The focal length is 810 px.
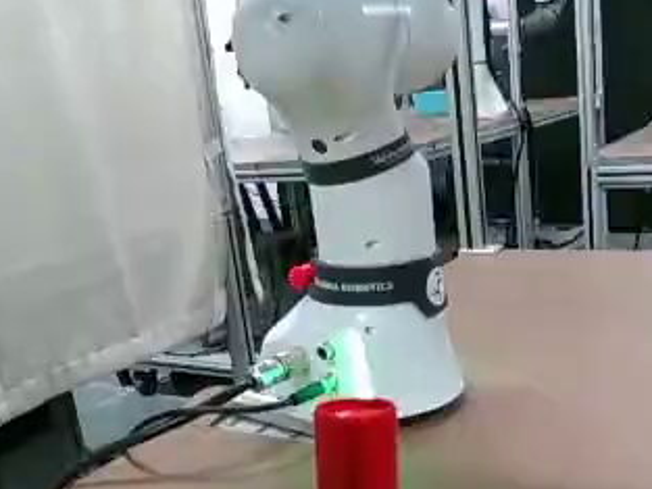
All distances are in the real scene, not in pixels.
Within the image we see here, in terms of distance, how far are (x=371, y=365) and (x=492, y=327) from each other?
1.020 ft

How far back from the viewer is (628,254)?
1.25m

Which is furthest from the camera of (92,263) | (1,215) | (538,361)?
(92,263)

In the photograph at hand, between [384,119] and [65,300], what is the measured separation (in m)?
0.97

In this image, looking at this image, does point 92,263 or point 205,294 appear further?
point 205,294

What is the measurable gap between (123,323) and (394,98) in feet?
3.42

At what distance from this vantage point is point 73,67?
148.9 centimetres

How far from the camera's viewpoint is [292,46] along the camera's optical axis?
23.50 inches

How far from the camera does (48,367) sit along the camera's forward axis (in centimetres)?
142.7

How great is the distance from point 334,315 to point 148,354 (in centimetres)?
95.7

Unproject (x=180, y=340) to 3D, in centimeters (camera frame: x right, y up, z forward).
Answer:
(-29.3, -19.7, 166.8)

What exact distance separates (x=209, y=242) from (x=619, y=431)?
3.926ft

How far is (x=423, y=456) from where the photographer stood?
2.174ft

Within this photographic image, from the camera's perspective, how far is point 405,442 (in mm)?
695

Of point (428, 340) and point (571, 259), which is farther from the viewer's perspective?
point (571, 259)

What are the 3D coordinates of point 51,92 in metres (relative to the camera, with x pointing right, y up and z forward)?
(-0.462, 0.255, 1.451)

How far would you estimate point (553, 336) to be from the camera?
914mm

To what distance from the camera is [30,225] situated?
1413 mm

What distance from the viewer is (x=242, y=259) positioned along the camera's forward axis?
181.3 centimetres

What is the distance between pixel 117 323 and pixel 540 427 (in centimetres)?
103.5

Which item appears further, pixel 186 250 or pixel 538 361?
pixel 186 250

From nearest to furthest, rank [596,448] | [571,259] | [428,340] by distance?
[596,448]
[428,340]
[571,259]

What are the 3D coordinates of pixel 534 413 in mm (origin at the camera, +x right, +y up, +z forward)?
(191, -155, 715)
